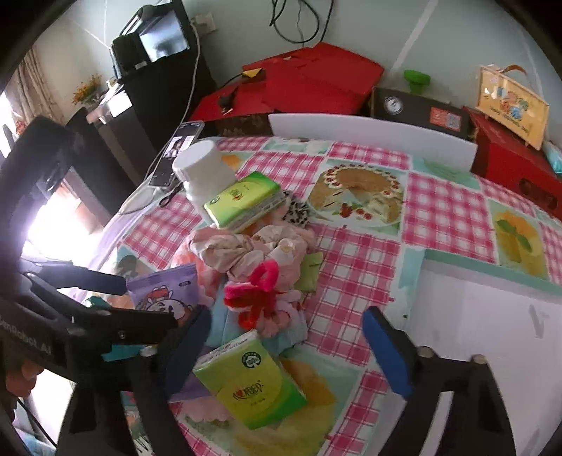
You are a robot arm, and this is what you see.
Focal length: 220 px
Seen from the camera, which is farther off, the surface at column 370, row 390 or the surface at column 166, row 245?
the surface at column 166, row 245

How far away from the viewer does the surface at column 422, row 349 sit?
around 7.1 cm

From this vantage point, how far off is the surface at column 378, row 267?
around 18.4 cm

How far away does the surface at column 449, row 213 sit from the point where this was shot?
around 19.5 cm

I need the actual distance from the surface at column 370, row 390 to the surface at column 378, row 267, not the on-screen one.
around 10.8 cm

